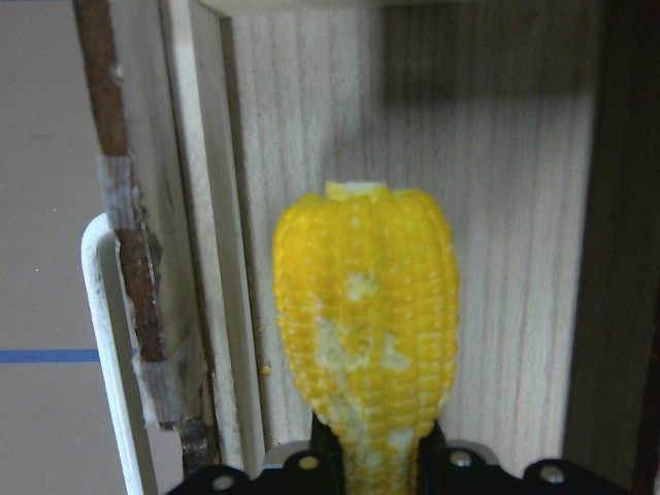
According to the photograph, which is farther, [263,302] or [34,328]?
[34,328]

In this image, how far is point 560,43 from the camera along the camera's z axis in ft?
0.60

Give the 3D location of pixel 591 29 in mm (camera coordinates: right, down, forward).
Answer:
(99, -84, 182)

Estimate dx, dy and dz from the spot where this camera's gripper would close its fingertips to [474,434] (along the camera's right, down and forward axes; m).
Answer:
(0.056, 0.031, 0.069)

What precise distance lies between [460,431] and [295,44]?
0.617ft

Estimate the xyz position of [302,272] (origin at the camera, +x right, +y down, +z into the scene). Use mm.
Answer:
(-7, 6, 115)

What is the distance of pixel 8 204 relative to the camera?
0.32m

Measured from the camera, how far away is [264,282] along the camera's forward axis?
0.21 meters

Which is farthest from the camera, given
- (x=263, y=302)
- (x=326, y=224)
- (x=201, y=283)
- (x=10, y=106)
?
(x=10, y=106)

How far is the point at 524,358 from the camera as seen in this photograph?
218 millimetres

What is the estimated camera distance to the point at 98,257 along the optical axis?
176mm

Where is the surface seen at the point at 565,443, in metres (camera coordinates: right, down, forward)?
(0.112, 0.093, 0.229)

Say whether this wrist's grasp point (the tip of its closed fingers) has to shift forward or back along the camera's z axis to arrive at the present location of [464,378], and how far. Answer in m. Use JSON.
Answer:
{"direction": "forward", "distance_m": 0.061}

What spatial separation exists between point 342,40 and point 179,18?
0.06 meters

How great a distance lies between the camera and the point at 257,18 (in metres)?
0.18

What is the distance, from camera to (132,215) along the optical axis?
13.2cm

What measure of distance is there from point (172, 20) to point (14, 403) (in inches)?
13.20

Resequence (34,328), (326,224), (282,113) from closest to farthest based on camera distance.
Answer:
(326,224)
(282,113)
(34,328)

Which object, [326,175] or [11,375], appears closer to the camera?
[326,175]

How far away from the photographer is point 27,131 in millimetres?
307

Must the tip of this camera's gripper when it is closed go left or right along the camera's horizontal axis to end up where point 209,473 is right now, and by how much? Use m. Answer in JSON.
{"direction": "left", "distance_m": 0.040}

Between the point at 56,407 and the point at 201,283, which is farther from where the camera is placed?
the point at 56,407

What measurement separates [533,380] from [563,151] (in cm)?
10.4

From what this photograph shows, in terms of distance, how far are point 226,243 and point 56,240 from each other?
0.21 meters

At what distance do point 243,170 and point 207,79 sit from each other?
0.137 ft

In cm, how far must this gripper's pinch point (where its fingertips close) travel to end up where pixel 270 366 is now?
7.3

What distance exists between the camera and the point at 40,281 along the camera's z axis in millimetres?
332
